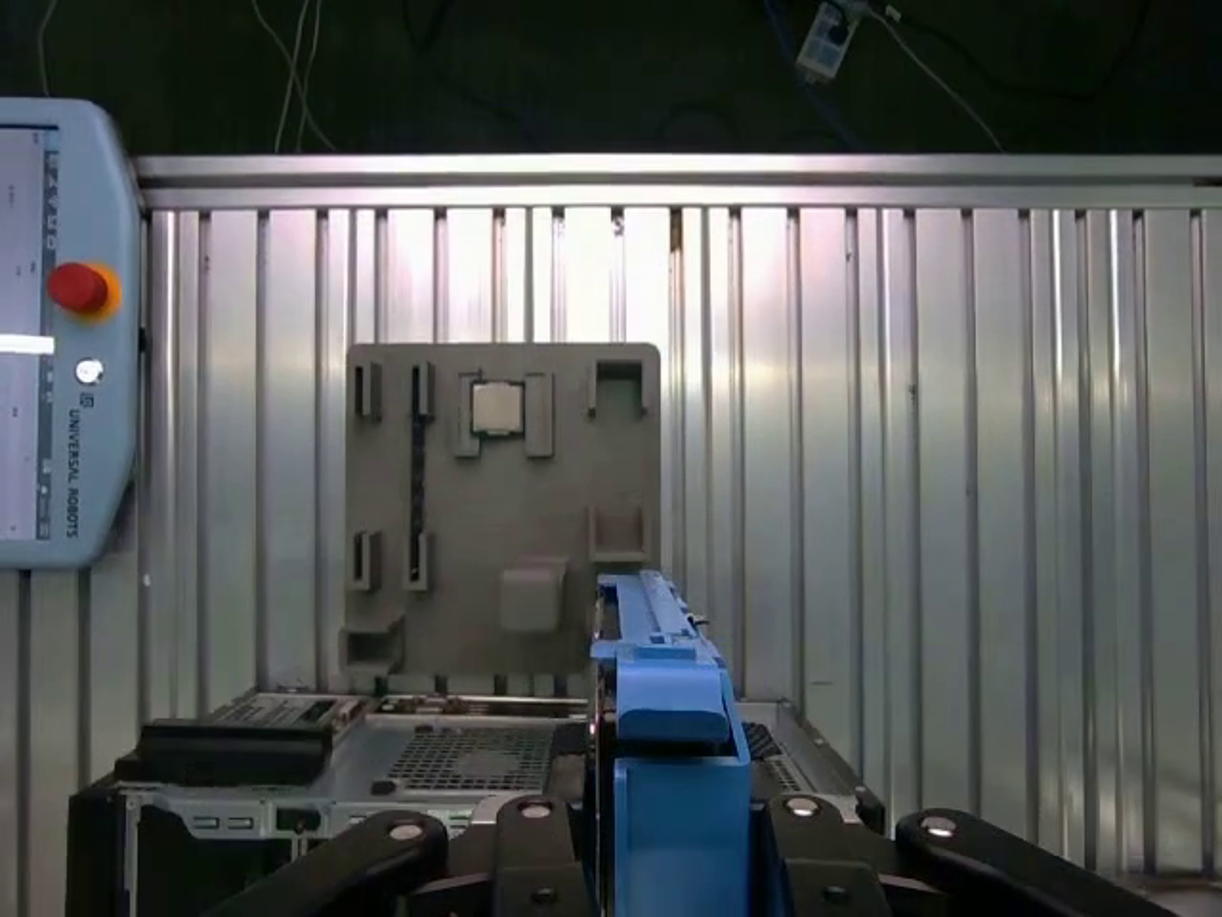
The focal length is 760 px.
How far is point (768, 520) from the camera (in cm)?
51.1
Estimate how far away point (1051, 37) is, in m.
1.384
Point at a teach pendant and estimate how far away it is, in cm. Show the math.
Location: (48, 325)
Edge pixels: (71, 100), (71, 568)
Apparent size = 568 - 100 = 468 px
Physical size: about 29.5 cm
Depth = focal length * physical size / apparent size = 760 * 29.5 / 468 = 47.9 cm
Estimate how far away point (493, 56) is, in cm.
135.3
